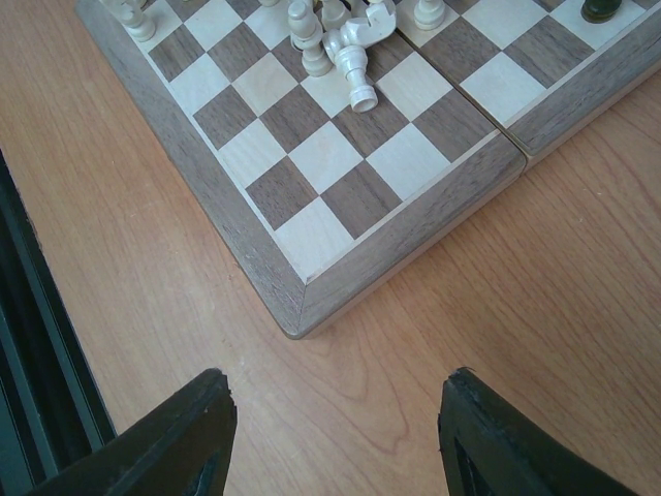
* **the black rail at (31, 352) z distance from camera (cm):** 26
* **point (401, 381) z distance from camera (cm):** 20
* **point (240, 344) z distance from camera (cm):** 23
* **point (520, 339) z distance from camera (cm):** 20
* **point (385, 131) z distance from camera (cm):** 21
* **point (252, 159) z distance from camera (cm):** 22
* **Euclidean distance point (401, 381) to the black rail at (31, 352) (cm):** 24
